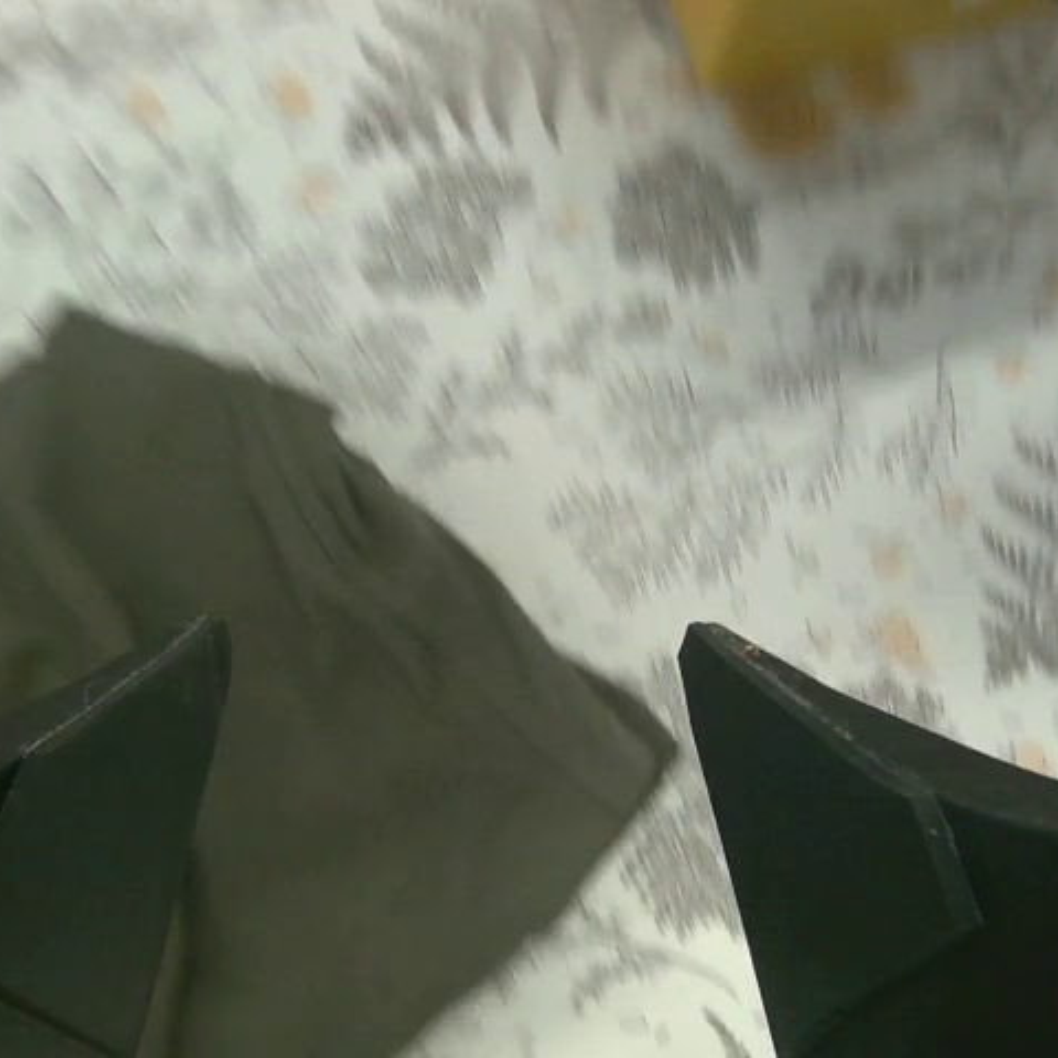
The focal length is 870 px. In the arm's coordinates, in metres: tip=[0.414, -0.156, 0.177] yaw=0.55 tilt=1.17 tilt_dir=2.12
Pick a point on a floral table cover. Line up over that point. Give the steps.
Floral table cover: at (843, 406)
Going straight down, the gripper lands at: (455, 709)
Offset right in the image ≈ 0.139 m
Offset up in the image ≈ 0.112 m
Image right, in the arm's axes = (cos(yaw), sin(yaw)) = (cos(0.55), sin(0.55)) = (0.853, 0.523)
Image up, in the arm's axes = (-sin(yaw), cos(yaw)) = (-0.523, 0.853)
Move = offset right * image right + offset up * image up = 0.139 * (0.853, 0.523) + 0.112 * (-0.523, 0.853) = (0.060, 0.168) m
New position = tip + move = (0.414, -0.156) + (0.060, 0.168) = (0.474, 0.012) m
Length of the move = sqrt(0.060^2 + 0.168^2) = 0.178 m
Lined up before moving (within 0.02 m)? 0.178 >= 0.02, so no
